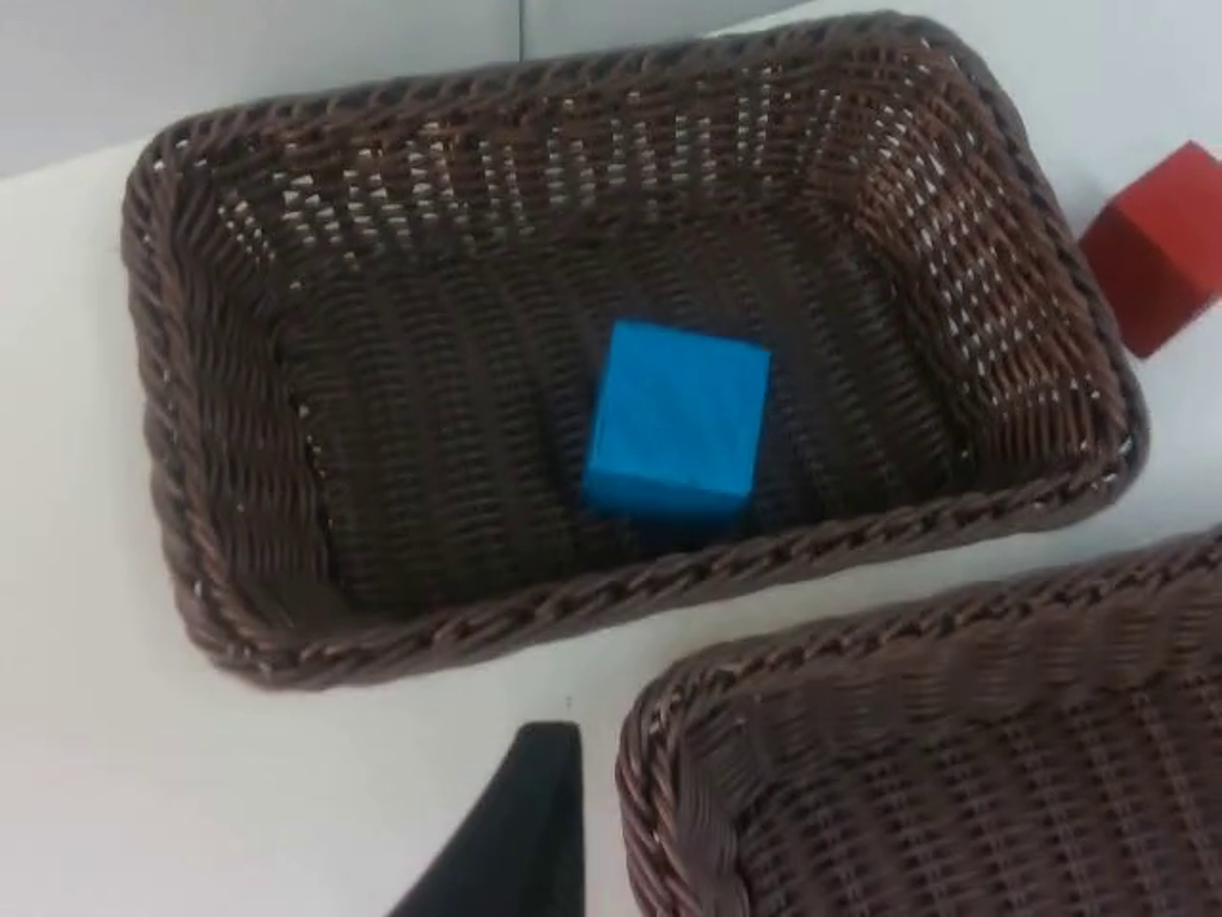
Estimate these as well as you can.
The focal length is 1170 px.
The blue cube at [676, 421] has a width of 49 mm.
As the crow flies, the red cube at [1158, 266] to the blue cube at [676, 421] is 195 mm.
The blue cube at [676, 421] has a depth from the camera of 349 mm.
